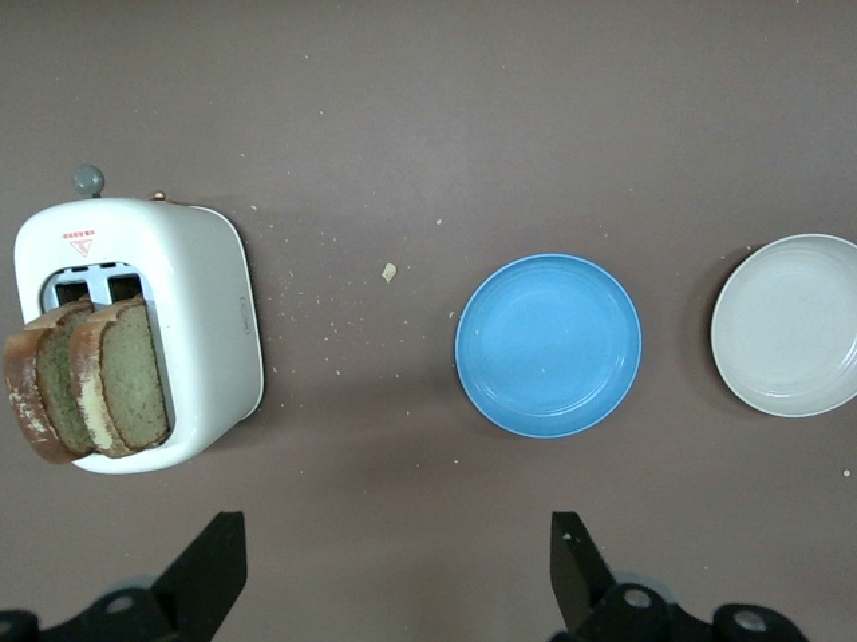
Planning a pinch grasp: is the blue plate narrower than the 11 centimeters finger gap?
nope
The blue plate or the toast slice seen at [43, 400]: which one is nearer the camera?
the toast slice
